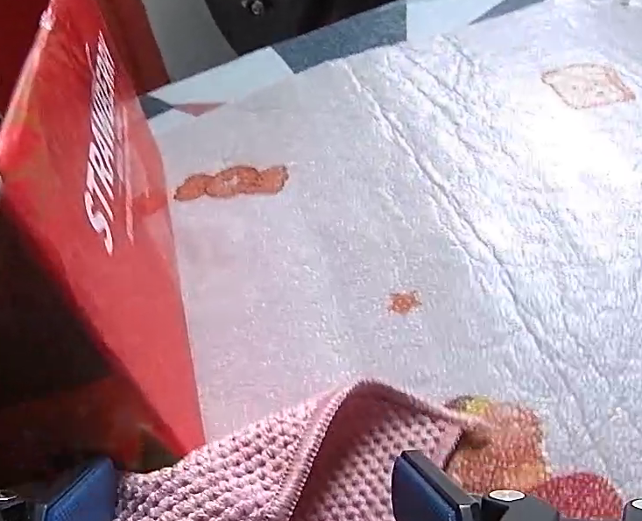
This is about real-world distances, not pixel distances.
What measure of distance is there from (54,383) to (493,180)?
0.657 ft

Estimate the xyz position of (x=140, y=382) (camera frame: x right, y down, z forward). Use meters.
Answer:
(-0.046, 0.031, 0.160)

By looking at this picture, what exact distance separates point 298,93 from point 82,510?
306mm

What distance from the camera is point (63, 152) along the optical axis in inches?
6.28

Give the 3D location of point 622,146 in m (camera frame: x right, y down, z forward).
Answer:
(0.136, -0.052, 0.269)

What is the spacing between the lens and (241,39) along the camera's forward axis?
3.891 ft

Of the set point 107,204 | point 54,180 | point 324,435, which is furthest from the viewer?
point 107,204

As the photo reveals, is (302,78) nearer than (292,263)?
No

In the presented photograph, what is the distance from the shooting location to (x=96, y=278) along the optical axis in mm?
153

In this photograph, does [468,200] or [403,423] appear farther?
[468,200]

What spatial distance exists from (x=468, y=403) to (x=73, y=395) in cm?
11.8

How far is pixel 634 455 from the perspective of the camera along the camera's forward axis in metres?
0.17

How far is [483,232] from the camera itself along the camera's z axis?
253 mm

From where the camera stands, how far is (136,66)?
2.974 feet

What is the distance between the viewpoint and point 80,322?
0.447 ft

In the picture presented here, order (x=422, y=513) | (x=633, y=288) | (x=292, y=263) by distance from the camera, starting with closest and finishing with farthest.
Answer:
1. (x=422, y=513)
2. (x=633, y=288)
3. (x=292, y=263)

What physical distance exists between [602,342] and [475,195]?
92 mm

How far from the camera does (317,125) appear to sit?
0.34 metres

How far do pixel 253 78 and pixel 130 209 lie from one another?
0.23 meters

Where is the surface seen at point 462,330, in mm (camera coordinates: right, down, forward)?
(48, 23, 220)

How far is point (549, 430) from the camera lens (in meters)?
0.18

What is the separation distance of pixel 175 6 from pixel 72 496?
4.249ft

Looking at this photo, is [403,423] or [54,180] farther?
[403,423]
